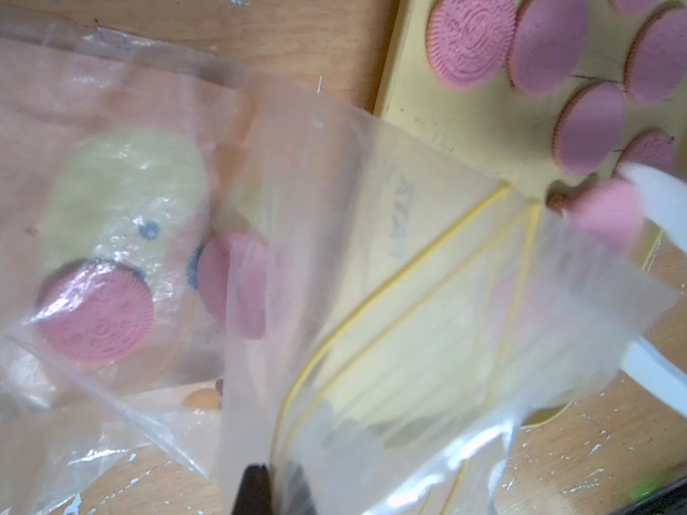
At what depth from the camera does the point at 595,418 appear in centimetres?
41.8

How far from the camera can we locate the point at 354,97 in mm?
177

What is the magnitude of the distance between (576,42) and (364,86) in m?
0.116

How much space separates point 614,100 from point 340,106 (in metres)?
0.163

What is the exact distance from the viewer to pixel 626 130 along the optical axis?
0.272 meters

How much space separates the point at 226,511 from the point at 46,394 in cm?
13.1

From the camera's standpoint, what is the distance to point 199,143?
15.1cm

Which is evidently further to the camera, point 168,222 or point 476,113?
point 476,113

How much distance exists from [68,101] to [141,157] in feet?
0.095

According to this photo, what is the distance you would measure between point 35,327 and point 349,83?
0.155 metres

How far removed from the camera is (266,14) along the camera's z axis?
0.146m

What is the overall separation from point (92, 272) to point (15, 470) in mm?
97

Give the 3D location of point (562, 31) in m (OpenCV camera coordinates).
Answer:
(0.098, -0.099, 0.217)

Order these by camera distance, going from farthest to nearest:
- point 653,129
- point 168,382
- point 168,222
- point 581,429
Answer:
point 581,429 > point 653,129 > point 168,382 > point 168,222

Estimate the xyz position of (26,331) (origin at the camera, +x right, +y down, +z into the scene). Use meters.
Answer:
(-0.123, 0.027, 0.143)

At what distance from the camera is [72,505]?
185mm

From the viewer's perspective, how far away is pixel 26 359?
147 mm

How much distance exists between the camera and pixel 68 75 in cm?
12.0

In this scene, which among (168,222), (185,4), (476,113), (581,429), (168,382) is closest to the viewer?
(185,4)

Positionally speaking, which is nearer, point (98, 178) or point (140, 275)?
point (98, 178)

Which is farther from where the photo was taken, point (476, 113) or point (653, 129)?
point (653, 129)

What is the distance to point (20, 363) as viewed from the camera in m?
0.147

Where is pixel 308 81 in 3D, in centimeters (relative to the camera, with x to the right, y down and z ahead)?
(-1.5, -6.5, 16.4)
